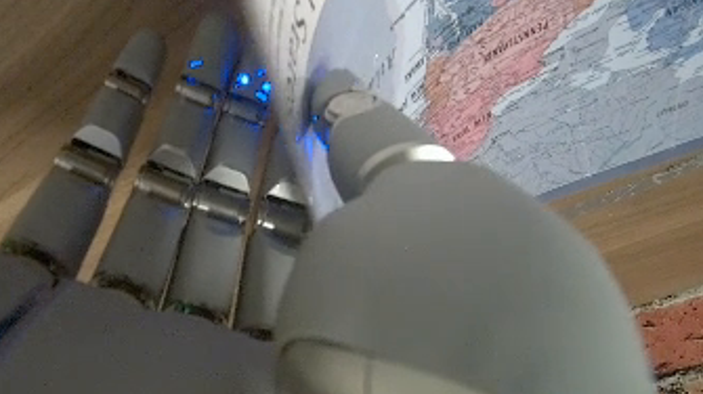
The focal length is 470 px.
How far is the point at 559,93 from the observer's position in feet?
0.940

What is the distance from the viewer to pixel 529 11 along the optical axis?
23.7 cm

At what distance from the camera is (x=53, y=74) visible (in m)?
0.178

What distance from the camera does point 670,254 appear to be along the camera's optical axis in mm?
504

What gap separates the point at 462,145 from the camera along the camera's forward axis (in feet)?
0.975

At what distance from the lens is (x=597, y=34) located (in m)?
0.261

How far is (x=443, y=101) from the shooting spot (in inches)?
10.36

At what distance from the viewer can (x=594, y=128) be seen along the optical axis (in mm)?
321

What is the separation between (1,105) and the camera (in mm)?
180

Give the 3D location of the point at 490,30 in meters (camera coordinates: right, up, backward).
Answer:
(0.059, 0.071, -0.238)

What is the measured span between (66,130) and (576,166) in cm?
31.2

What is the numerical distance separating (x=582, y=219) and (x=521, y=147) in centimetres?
12.4

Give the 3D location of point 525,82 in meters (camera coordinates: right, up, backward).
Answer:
(0.085, 0.055, -0.272)

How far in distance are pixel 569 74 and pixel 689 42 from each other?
0.190 feet

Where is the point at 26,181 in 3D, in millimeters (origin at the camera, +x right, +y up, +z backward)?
(-171, 8, -214)
